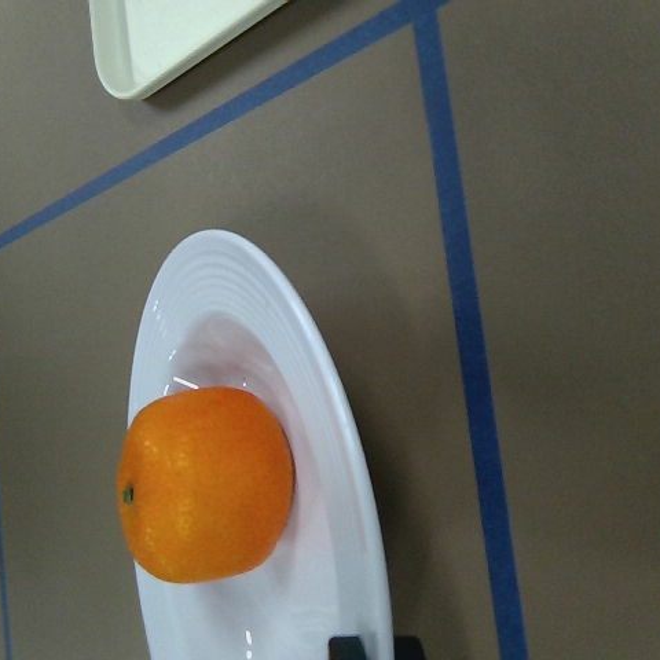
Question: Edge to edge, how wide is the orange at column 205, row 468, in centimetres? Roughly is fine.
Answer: 6 centimetres

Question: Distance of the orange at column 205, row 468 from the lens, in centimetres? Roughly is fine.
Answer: Around 21 centimetres.

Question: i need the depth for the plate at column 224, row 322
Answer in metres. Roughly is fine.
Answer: Looks like 0.23 metres.

